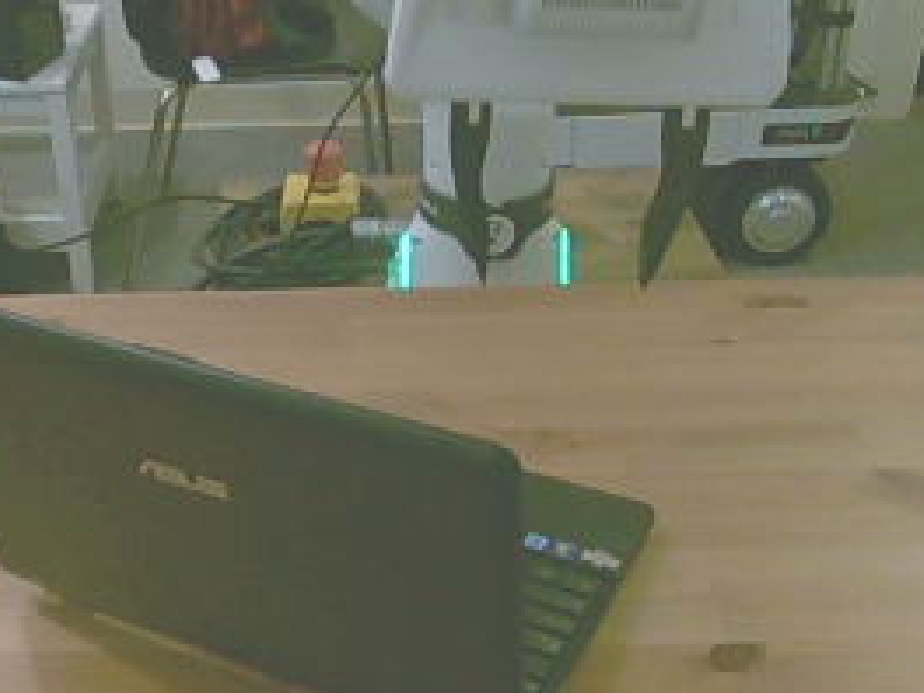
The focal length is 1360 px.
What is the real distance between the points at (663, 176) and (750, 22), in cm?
8.3
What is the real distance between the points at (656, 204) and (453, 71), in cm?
12.5
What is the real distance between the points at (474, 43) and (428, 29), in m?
0.023
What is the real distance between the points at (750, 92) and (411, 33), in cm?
16.7
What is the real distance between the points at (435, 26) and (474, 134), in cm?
5.8
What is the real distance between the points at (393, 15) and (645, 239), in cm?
17.7
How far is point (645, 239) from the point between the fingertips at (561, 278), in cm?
4.7
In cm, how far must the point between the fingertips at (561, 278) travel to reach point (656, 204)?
6.2
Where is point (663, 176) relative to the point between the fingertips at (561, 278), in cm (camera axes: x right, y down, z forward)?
4.4, -4.8, -3.6
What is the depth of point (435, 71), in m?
0.662
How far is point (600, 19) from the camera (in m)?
0.648
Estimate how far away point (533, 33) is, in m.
0.653
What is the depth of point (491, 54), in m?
0.658
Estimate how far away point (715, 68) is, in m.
0.653
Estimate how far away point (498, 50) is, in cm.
65.7
